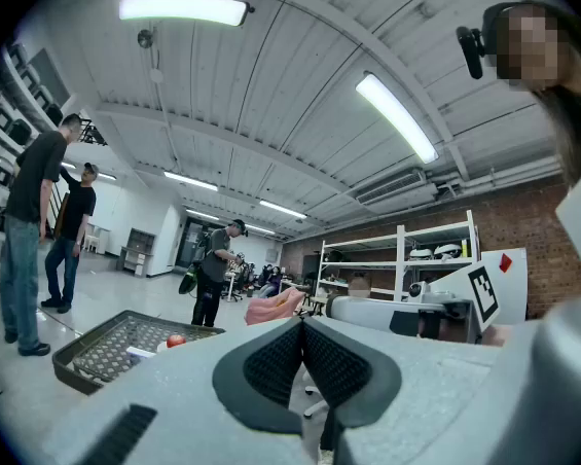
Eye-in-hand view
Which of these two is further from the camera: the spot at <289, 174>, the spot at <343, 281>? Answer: the spot at <343, 281>
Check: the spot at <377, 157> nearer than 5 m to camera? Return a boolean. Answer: true
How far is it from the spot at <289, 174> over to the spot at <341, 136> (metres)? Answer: 1.31 m
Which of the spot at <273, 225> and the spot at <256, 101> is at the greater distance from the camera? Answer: the spot at <273, 225>
